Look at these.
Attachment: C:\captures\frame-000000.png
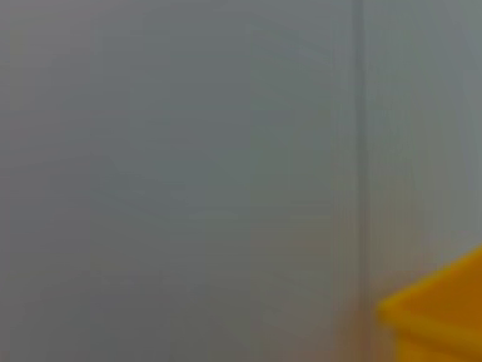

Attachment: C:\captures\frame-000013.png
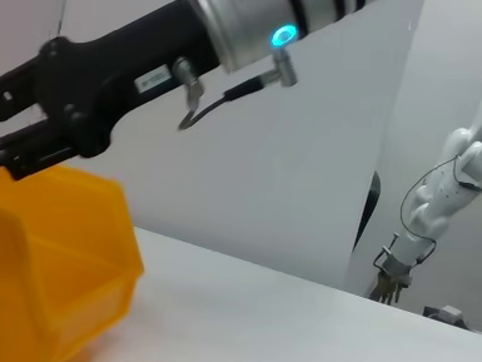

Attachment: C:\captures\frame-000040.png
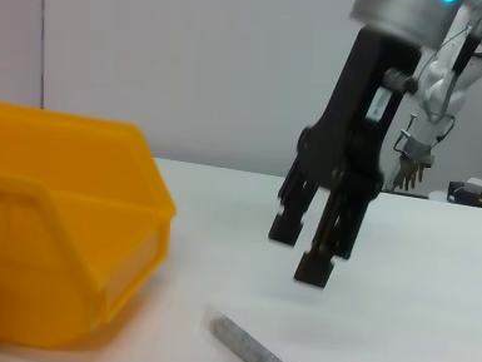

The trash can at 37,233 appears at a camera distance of 0.446 meters.
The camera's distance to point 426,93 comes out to 2.028 meters.
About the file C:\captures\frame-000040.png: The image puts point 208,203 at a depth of 0.753 meters.
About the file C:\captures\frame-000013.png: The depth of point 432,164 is 2.567 meters.
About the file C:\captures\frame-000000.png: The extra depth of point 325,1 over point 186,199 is 0.054 meters.
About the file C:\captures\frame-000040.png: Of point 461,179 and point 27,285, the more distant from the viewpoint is point 461,179.
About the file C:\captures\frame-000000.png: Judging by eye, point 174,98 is 0.332 meters from the camera.
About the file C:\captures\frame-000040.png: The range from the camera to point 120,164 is 0.561 meters.
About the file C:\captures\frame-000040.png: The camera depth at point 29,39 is 0.866 meters.
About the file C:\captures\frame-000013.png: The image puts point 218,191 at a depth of 0.905 meters.
